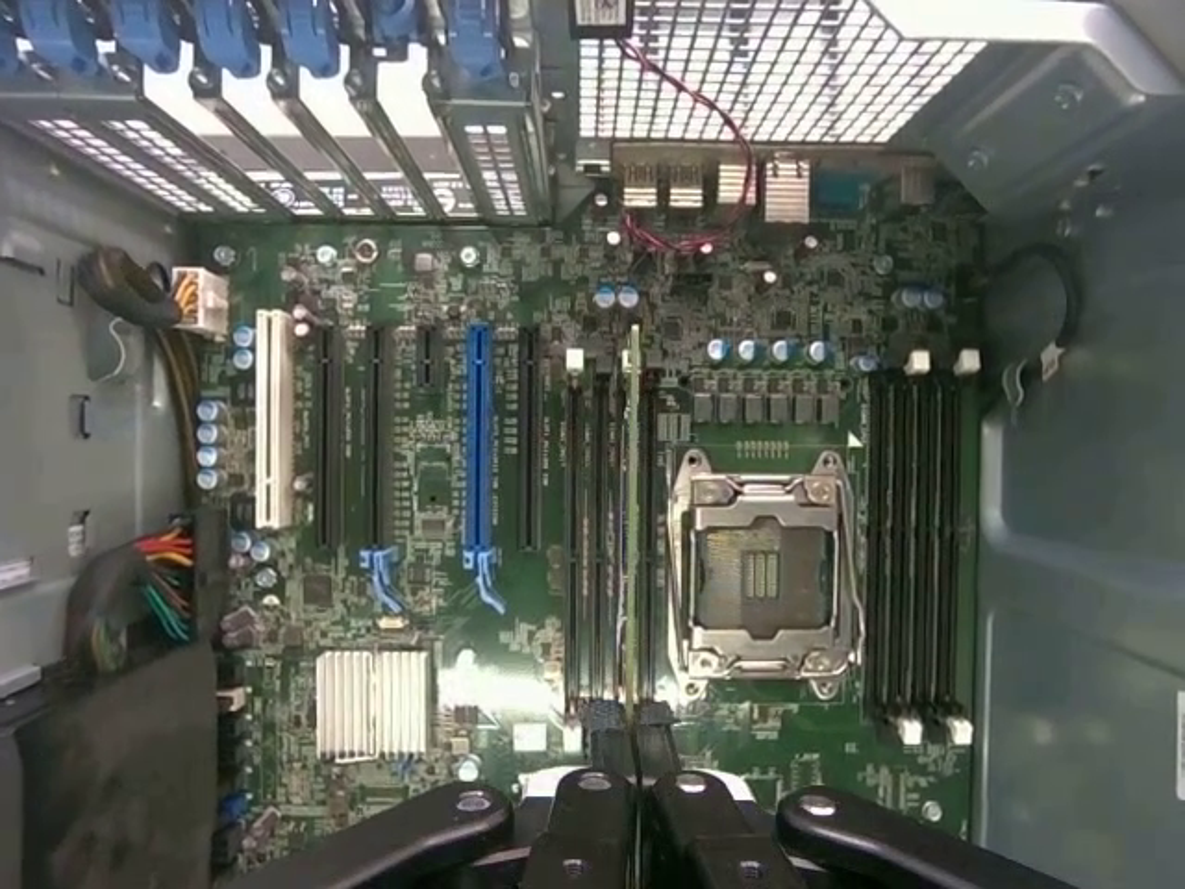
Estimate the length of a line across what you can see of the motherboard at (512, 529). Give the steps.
Physical size ≈ 30.4 cm
Endpoints: (233, 542), (974, 510)
Apparent size = √((974 − 233)² + (542 − 510)²) = 742 px
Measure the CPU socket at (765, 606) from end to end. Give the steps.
Physical size ≈ 8.3 cm
Endpoints: (765, 475), (765, 678)
Apparent size = 678 − 475 = 203 px
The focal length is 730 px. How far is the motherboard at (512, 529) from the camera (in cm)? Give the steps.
Depth = focal length × physical size / apparent size = 730 × 30.4 / 742 = 29.9 cm
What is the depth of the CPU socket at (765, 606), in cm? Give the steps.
Depth = focal length × physical size / apparent size = 730 × 8.3 / 203 = 29.8 cm
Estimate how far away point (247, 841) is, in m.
0.295
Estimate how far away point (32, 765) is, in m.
0.187
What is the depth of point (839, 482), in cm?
29.8
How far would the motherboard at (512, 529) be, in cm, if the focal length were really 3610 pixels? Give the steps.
Depth = focal length × physical size / apparent size = 3610 × 30.4 / 742 = 147.9 cm
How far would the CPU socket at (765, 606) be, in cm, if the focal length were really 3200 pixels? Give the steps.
Depth = focal length × physical size / apparent size = 3200 × 8.3 / 203 = 130.8 cm
